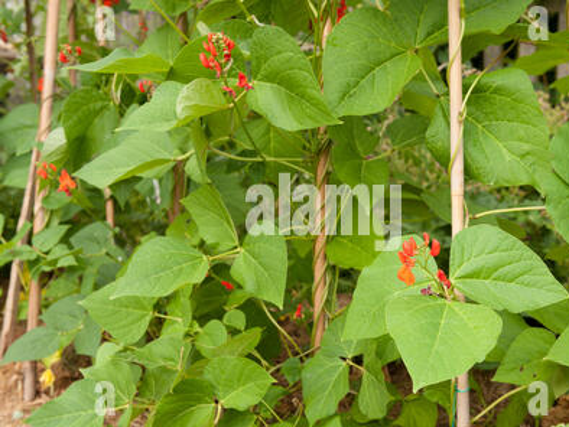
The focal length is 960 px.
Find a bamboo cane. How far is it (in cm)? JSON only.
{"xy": [321, 238], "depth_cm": 110.7}
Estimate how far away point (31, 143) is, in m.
1.484
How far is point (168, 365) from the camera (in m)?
1.114
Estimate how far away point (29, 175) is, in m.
1.501
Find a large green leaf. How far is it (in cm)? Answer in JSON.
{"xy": [496, 129], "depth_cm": 97.1}
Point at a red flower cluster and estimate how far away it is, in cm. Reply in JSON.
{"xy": [410, 260], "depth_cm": 86.4}
